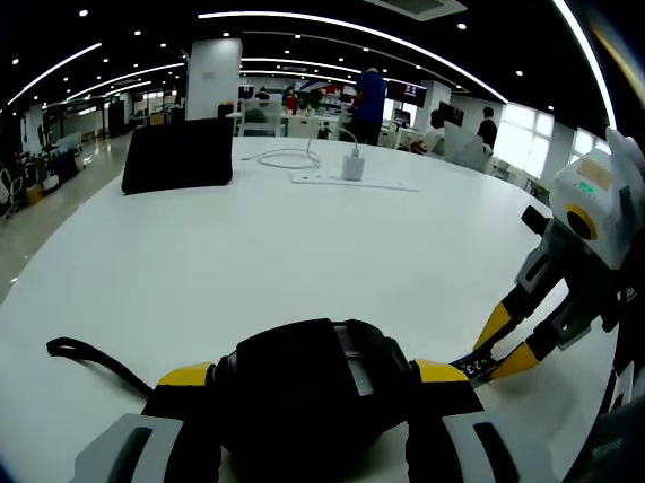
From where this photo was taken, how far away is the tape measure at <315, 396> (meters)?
0.06m
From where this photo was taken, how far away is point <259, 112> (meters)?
2.66m
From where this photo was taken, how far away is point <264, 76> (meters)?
5.03m
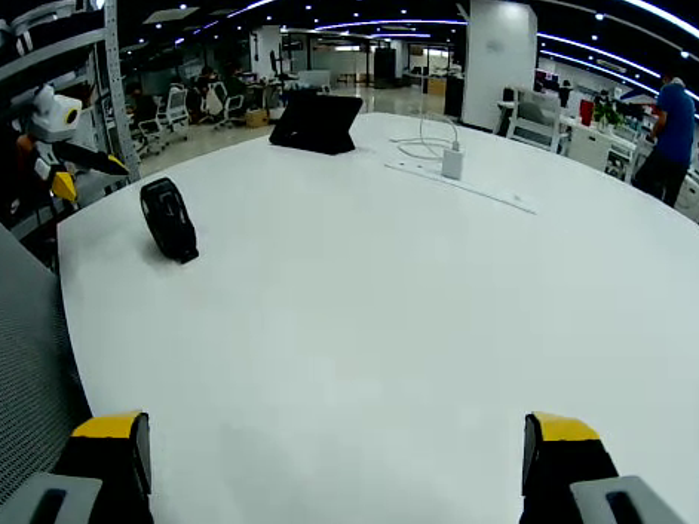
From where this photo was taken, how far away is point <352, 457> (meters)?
0.17m
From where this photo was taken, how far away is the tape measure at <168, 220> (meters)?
0.32m
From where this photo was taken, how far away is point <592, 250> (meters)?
0.37m
